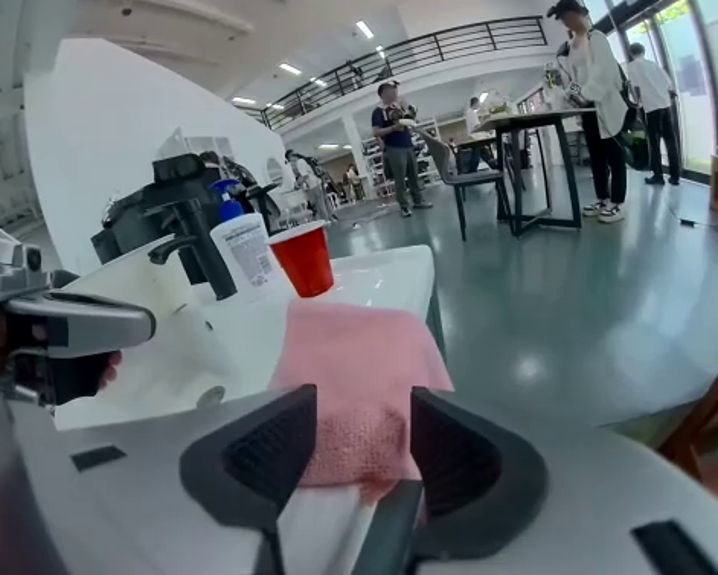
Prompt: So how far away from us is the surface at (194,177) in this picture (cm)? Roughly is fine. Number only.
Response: 120

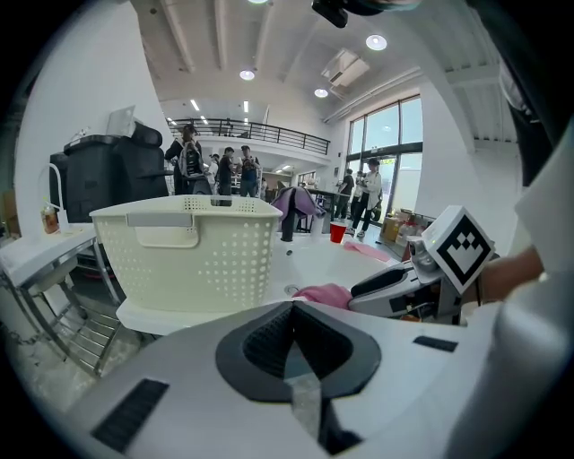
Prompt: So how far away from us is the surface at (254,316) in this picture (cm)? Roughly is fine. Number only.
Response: 8

